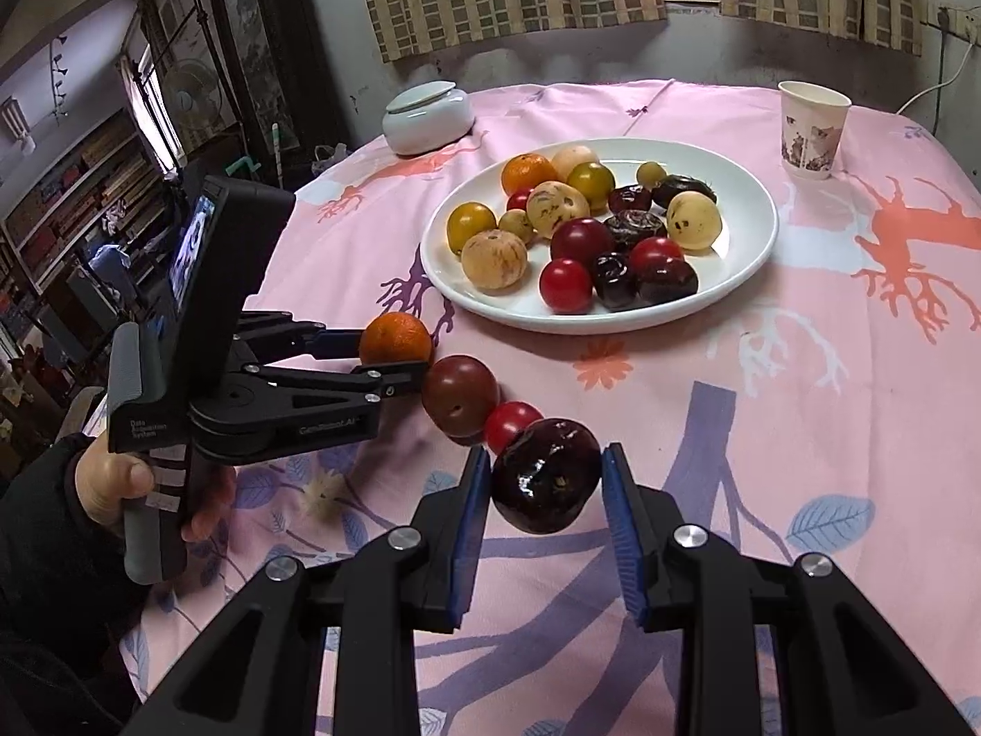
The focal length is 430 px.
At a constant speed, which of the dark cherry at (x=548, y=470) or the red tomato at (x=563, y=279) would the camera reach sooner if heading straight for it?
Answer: The dark cherry.
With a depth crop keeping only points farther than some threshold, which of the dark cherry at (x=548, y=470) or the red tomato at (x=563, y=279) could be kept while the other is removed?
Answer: The red tomato.
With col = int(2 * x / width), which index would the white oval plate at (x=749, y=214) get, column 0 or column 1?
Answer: Column 1.
